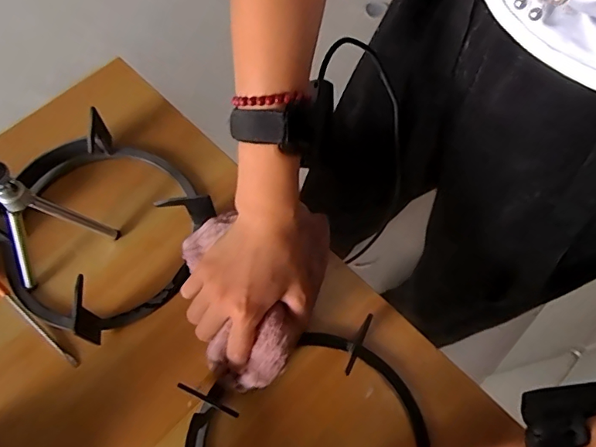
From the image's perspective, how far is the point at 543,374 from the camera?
0.784 meters

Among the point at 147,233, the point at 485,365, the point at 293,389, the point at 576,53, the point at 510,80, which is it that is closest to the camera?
the point at 576,53

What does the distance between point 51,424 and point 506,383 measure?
2.617 ft

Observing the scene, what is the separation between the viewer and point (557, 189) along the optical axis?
0.394m

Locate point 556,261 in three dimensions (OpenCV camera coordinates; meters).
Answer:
(0.250, 0.037, 0.464)

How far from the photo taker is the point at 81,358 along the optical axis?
0.422 meters

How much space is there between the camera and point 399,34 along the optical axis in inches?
19.00

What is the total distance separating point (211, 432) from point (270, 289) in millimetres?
142

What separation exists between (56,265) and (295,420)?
27.5 cm

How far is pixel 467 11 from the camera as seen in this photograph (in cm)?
37.9

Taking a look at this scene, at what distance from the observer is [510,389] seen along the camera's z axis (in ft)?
2.818

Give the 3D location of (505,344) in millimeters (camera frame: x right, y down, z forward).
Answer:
(464, 272, 1075)

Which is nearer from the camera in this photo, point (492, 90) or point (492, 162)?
point (492, 90)

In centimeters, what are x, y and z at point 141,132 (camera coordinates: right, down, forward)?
(-17.6, -10.2, 52.7)

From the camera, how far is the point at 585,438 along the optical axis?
0.257 meters

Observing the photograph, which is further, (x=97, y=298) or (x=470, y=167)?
(x=470, y=167)

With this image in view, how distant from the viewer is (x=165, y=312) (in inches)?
17.35

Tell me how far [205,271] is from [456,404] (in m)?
0.239

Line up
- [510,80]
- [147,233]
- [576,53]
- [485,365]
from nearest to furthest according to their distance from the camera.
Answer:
[576,53] < [510,80] < [147,233] < [485,365]

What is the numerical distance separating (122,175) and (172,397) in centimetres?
23.9

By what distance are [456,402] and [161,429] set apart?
25.2 cm

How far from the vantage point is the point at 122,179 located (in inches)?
19.88

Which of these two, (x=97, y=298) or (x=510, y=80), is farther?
(x=97, y=298)
